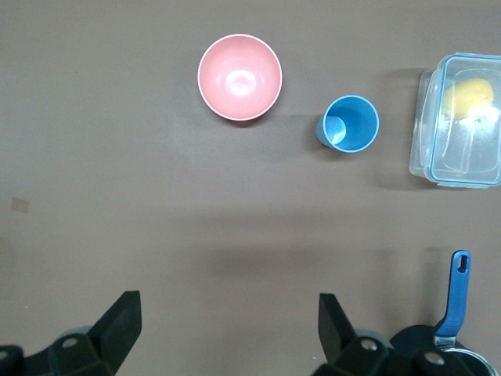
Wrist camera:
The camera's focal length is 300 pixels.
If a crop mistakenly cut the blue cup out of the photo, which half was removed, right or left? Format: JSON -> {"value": "right"}
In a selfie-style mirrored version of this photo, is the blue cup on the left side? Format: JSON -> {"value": "yes"}
